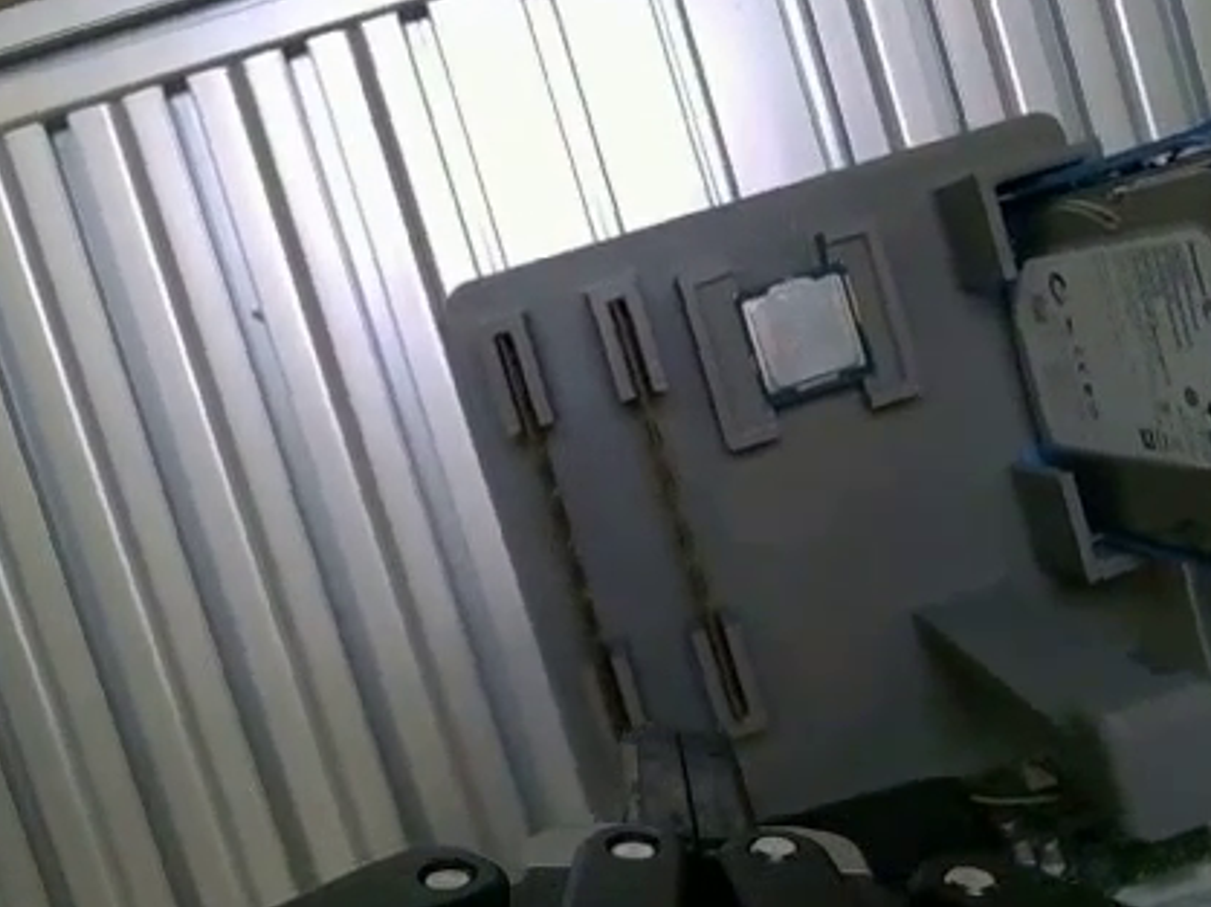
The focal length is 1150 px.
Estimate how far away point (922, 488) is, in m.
0.369
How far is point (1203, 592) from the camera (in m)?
0.383
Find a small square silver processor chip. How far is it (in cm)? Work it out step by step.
Location: (803, 323)
Opposite edges: (789, 278), (820, 387)
Span in the image = √((820 - 789)² + (387 - 278)²) = 113 px
True span ≈ 3.5 cm
Distance from the camera = focal length · true span / span in the image = 1150 · 3.5 / 113 = 35.6 cm
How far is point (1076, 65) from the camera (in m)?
0.371
